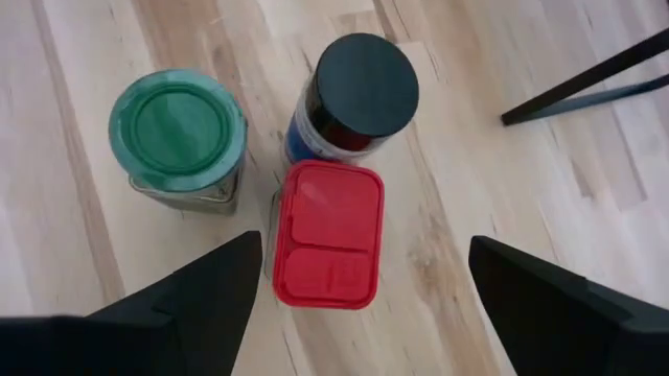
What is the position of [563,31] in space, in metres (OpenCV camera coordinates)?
(0.224, -0.155, 0.328)

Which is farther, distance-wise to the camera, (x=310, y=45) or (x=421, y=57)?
(x=421, y=57)

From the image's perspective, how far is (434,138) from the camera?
0.886ft

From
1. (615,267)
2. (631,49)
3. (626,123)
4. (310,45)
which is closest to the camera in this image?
(631,49)

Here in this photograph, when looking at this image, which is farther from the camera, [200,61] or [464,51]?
[464,51]

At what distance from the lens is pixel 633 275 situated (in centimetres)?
30.6

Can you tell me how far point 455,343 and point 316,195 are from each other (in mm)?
177

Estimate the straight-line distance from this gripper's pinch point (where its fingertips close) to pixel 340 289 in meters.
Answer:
0.049

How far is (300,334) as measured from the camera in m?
0.221

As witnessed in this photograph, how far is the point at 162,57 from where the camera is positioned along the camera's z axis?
0.223 metres

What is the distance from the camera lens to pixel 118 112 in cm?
11.3

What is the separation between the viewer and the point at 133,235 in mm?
204

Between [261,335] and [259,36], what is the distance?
0.677ft

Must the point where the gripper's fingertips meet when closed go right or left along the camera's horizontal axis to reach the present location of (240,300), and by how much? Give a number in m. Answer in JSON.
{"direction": "left", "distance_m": 0.035}

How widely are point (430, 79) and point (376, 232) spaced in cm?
17.2

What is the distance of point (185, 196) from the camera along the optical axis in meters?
0.125

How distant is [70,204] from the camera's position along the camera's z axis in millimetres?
197

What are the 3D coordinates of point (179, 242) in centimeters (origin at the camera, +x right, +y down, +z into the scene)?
(-9.7, 3.3, 21.0)

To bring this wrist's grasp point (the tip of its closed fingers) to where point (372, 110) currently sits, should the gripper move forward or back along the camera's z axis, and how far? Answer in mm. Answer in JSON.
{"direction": "forward", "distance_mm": 25}

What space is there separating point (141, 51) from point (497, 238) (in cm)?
29.3

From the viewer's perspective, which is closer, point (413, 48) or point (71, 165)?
point (71, 165)

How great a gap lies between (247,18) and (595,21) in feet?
1.137

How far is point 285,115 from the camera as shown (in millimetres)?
240

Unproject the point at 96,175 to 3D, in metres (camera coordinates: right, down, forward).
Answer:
(-0.144, -0.008, 0.203)

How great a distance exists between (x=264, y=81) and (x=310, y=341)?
0.591 feet

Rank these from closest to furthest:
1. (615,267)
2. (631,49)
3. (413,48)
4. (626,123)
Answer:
(631,49), (413,48), (615,267), (626,123)

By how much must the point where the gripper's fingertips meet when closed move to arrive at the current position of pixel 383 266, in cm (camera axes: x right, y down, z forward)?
(2.4, 3.7, 13.4)
